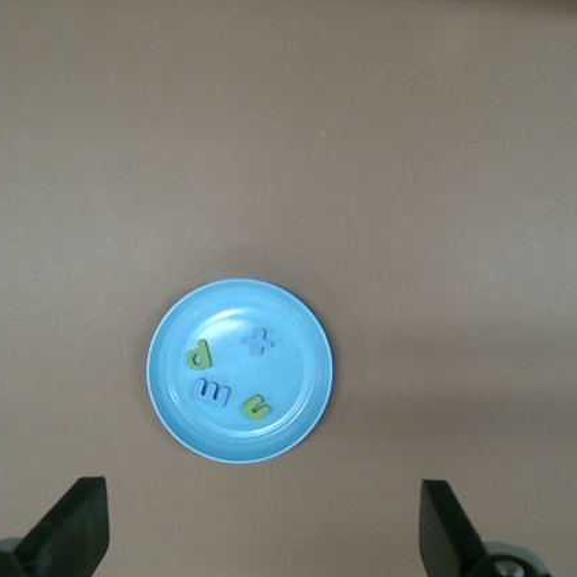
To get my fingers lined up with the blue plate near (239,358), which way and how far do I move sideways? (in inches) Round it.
From here, 2 in to the left.
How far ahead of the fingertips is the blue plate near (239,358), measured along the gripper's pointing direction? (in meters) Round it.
Roughly 0.42 m.
